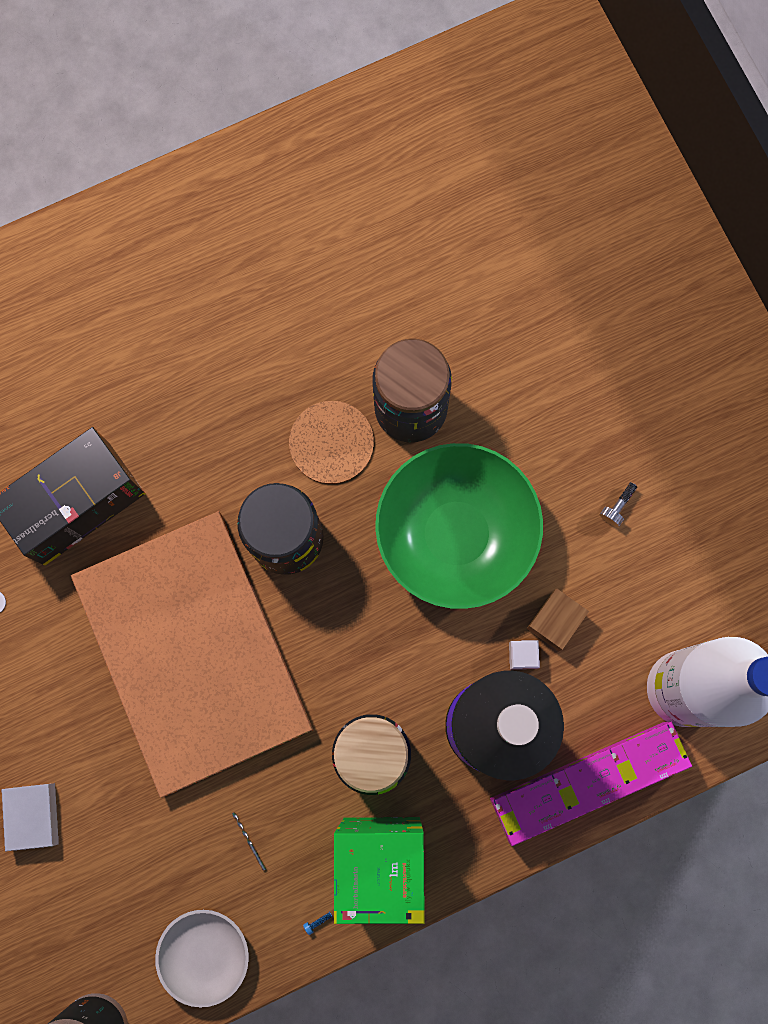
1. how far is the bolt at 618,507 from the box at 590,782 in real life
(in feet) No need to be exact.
1 ft.
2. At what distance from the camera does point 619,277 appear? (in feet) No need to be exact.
4 ft.
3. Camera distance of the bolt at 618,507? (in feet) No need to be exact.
4 ft.
